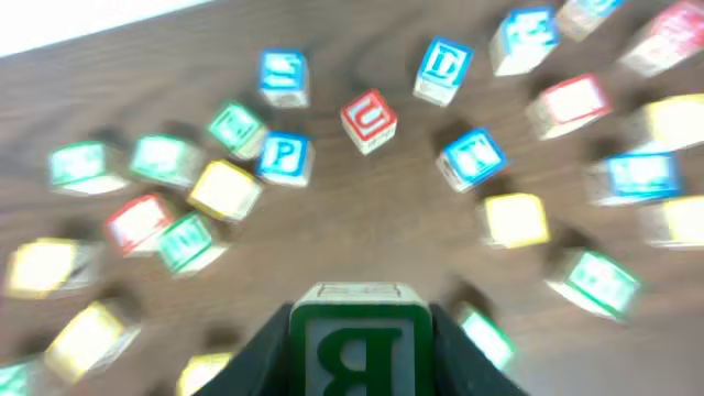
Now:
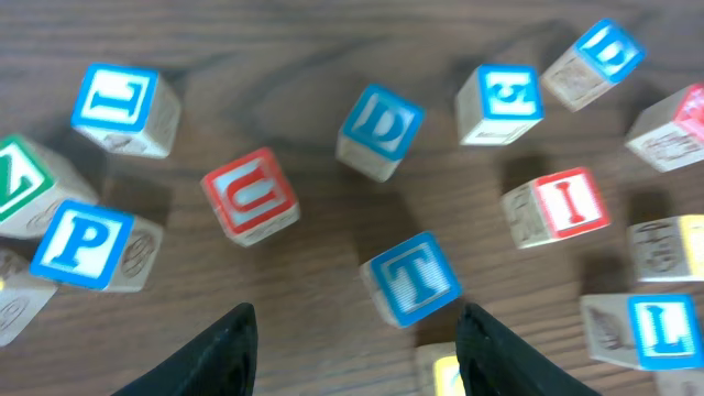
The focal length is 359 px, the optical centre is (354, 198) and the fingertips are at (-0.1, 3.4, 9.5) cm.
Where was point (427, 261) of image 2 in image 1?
[483, 144]
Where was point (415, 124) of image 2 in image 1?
[466, 61]
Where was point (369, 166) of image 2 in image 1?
[436, 95]
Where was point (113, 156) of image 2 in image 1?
[277, 110]
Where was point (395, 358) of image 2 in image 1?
[463, 215]
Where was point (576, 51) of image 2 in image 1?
out of view
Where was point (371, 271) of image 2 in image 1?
[445, 156]
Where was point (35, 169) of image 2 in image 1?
[251, 118]
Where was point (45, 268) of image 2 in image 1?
[268, 169]
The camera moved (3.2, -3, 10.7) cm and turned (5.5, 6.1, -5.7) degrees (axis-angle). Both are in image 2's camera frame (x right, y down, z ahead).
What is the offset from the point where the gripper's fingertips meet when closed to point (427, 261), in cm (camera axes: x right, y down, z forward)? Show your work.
Same point in image 1: (483, 144)
Lens distortion: small
With the camera's turn undone = (483, 144) rotated by (-5.5, -6.1, 5.7) degrees = (443, 191)
Disparity in y = 191 − 261 = -70 px
Pixels from centre = 191 − 198 = -7 px
Depth = (focal length × move down − pixels from centre × move ahead) ÷ disparity = (359 × (-3) − (-7) × 10.7) ÷ (-70) = (-1077 − (-74.9)) ÷ (-70) = -1002.1 ÷ (-70) = 14.3 cm
Right of the camera = (x − centre x) × depth ÷ focal length = (427 − 354) × 14.3 ÷ 359 = 2.9 cm
Down from the camera = (y − centre y) × depth ÷ focal length = (261 − 198) × 14.3 ÷ 359 = 2.5 cm
From the fingertips = (right, down, depth) − fingertips = (2.9, 2.5, 14.3) − (-0.1, 3.4, 9.5) = (3.0, -0.9, 4.8) cm
Between the fingers? no
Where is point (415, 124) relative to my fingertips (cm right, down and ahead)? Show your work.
Same point in image 1: (466, 61)
Lens distortion: small, but the parallax is too slight for a reliable depth
Estimated depth ≈ 16.0 cm
Right of the camera = (x − centre x) × depth ÷ focal length = (415 − 354) × 16.0 ÷ 359 = 2.7 cm
Down from the camera = (y − centre y) × depth ÷ focal length = (124 − 198) × 16.0 ÷ 359 = -3.3 cm
From the fingertips = (right, down, depth) − fingertips = (2.7, -3.3, 16.0) − (-0.1, 3.4, 9.5) = (2.8, -6.7, 6.5) cm
Between the fingers? no
